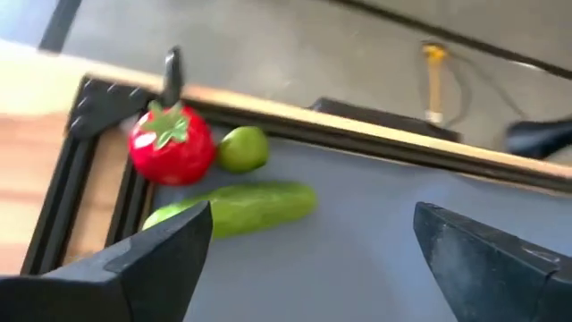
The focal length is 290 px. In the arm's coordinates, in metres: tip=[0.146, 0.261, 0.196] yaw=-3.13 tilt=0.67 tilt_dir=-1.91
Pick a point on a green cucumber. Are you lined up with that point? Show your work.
Green cucumber: at (234, 207)
Spot straight below the gripper: (252, 233)
Offset right in the picture ≈ -0.019 m
Offset up in the picture ≈ 0.021 m
Picture right, in the arm's axes = (cos(yaw), sin(yaw)) = (cos(-3.13), sin(-3.13)) = (-1.000, -0.012)
Picture up, in the arm's axes = (-sin(yaw), cos(yaw)) = (0.012, -1.000)
Move = offset right × picture right + offset up × picture up = -0.019 × (-1.000, -0.012) + 0.021 × (0.012, -1.000) = (0.019, -0.021) m
Target = tip + move = (0.146, 0.261) + (0.019, -0.021) = (0.165, 0.240) m
Distance to move = √(0.019² + (-0.021)²) = 0.028 m
Lined up (within 0.02 m)? 0.028 ≥ 0.02, so no
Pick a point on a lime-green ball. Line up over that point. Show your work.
Lime-green ball: at (242, 148)
Spot straight below the gripper: (252, 233)
Offset right in the picture ≈ -0.013 m
Offset up in the picture ≈ 0.077 m
Picture right, in the arm's axes = (cos(yaw), sin(yaw)) = (cos(-3.13), sin(-3.13)) = (-1.000, -0.012)
Picture up, in the arm's axes = (-sin(yaw), cos(yaw)) = (0.012, -1.000)
Move = offset right × picture right + offset up × picture up = -0.013 × (-1.000, -0.012) + 0.077 × (0.012, -1.000) = (0.014, -0.077) m
Target = tip + move = (0.146, 0.261) + (0.014, -0.077) = (0.160, 0.184) m
Distance to move = √(0.014² + (-0.077)²) = 0.078 m
Lined up already (within 0.02 m)? 0.078 ≥ 0.02, so no
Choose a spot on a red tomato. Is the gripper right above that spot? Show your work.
Red tomato: at (172, 148)
Spot straight below the gripper: (252, 233)
Offset right in the picture ≈ -0.071 m
Offset up in the picture ≈ 0.063 m
Picture right, in the arm's axes = (cos(yaw), sin(yaw)) = (cos(-3.13), sin(-3.13)) = (-1.000, -0.012)
Picture up, in the arm's axes = (-sin(yaw), cos(yaw)) = (0.012, -1.000)
Move = offset right × picture right + offset up × picture up = -0.071 × (-1.000, -0.012) + 0.063 × (0.012, -1.000) = (0.072, -0.062) m
Target = tip + move = (0.146, 0.261) + (0.072, -0.062) = (0.218, 0.199) m
Distance to move = √(0.072² + (-0.062)²) = 0.095 m
Lined up (within 0.02 m)? 0.095 ≥ 0.02, so no
